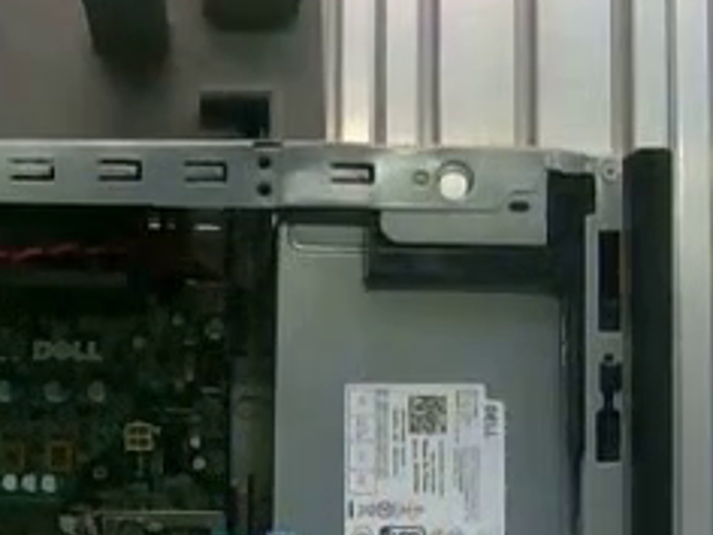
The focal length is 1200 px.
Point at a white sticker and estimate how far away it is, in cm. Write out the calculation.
Position in the image: (424, 521)
Edges: (345, 531), (506, 531)
Apparent size = 506 - 345 = 161 px
Real size ~ 4.2 cm
Depth = focal length * real size / apparent size = 1200 * 4.2 / 161 = 31.3 cm
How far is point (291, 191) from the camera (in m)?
0.308
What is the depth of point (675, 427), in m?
0.307
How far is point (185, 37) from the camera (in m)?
0.477
